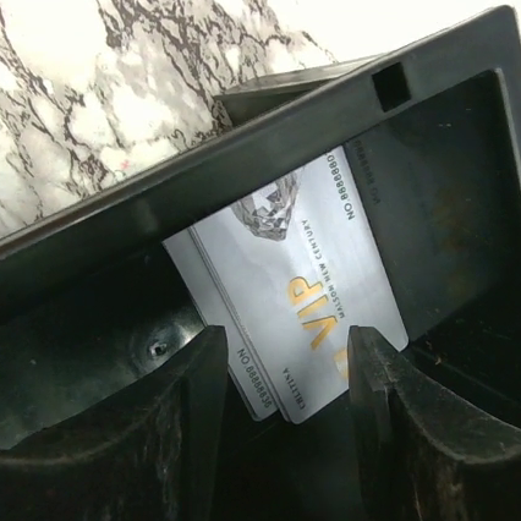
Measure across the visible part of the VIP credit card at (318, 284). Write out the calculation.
Real span ≈ 5.5 cm
Opposite edges: (237, 325), (378, 255)
Apparent span = sqrt((378 - 237)^2 + (325 - 255)^2) = 157 px
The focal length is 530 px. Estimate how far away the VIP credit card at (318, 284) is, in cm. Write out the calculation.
Distance = focal length * real span / apparent span = 530 * 5.5 / 157 = 18.6 cm
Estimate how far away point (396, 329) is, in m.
0.198
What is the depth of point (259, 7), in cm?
15.7
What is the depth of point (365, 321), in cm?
19.0
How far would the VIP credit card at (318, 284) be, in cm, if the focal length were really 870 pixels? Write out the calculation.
Distance = focal length * real span / apparent span = 870 * 5.5 / 157 = 30.5 cm
